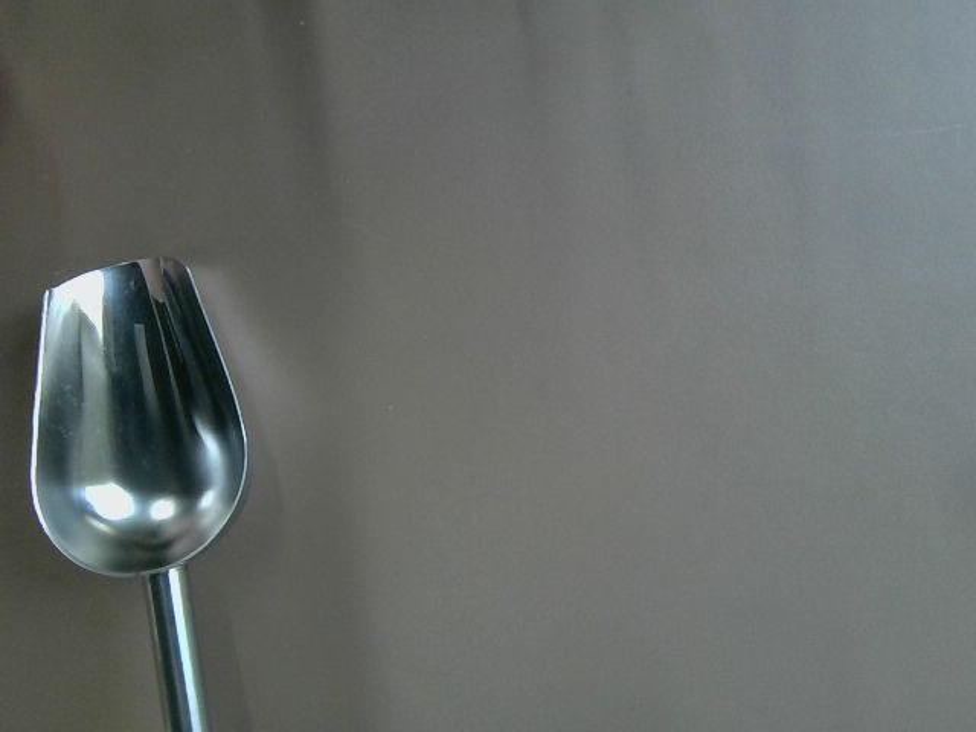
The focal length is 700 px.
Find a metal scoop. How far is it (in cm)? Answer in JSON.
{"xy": [138, 456], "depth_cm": 32.7}
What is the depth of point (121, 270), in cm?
34.0
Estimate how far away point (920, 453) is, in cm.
36.4
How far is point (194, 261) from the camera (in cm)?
35.0
